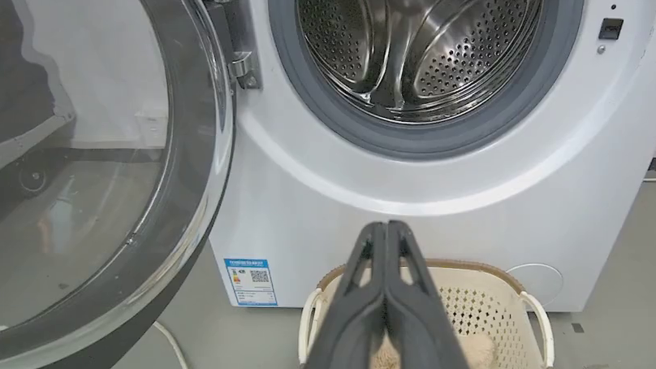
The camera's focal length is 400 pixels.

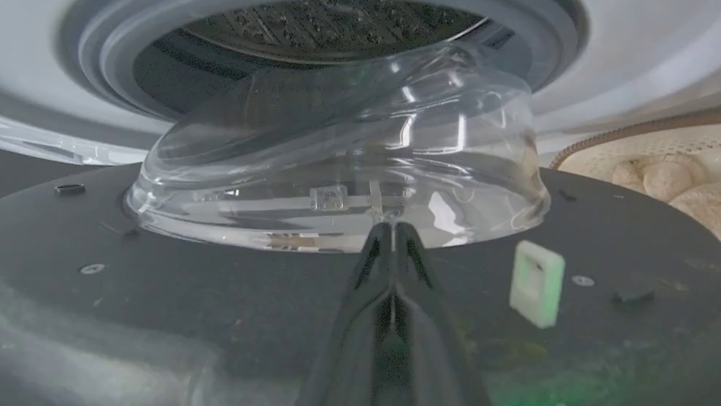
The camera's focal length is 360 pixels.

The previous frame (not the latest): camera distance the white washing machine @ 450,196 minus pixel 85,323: 0.261 m
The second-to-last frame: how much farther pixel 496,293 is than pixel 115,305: 0.261 m
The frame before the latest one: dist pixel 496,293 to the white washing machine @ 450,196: 0.168 m
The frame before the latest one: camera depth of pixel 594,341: 0.589 m
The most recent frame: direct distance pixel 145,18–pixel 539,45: 0.187 m
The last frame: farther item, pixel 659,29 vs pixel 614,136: Pixel 614,136
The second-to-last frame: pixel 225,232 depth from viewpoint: 0.610 m
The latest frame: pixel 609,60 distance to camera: 0.217 m
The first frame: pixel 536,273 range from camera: 0.569 m
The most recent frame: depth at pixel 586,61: 0.221 m
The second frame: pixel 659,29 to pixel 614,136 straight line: 0.265 m
